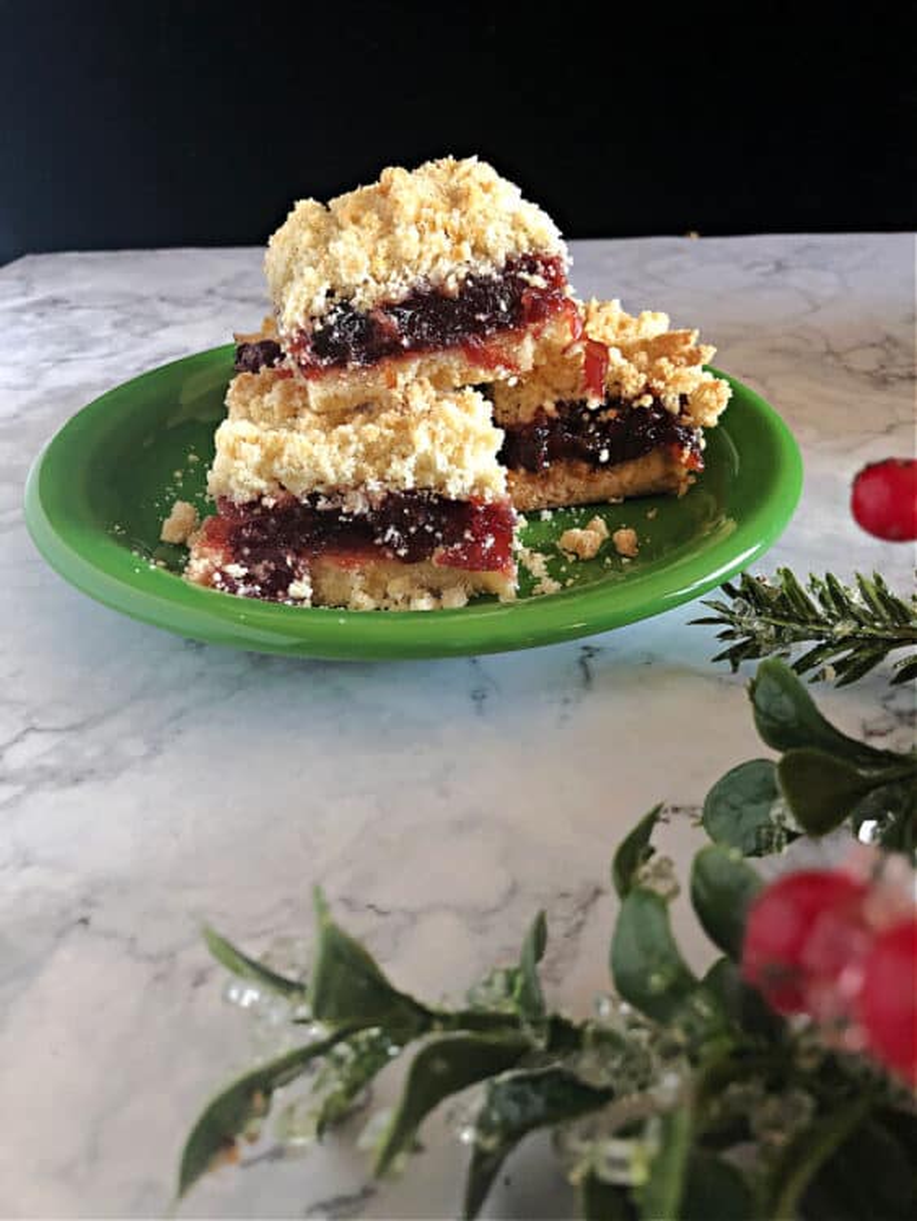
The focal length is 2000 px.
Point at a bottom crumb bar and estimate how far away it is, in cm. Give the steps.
Pixel: (357, 552)
Endpoints: (191, 552), (510, 552)
Size in pixels = 510 - 191 = 319 px
Actual size ≈ 7.3 cm
Depth = focal length × actual size / size in pixels = 2000 × 7.3 / 319 = 45.8 cm
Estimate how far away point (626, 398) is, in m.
0.498
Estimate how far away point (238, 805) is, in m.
0.388
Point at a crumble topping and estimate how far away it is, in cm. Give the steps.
Pixel: (401, 238)
Endpoints: (267, 274), (535, 205)
Size in pixels = √((535 - 267)² + (274 - 205)²) = 277 px
Actual size ≈ 6.6 cm
Depth = focal length × actual size / size in pixels = 2000 × 6.6 / 277 = 47.7 cm
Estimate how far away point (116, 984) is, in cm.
35.3
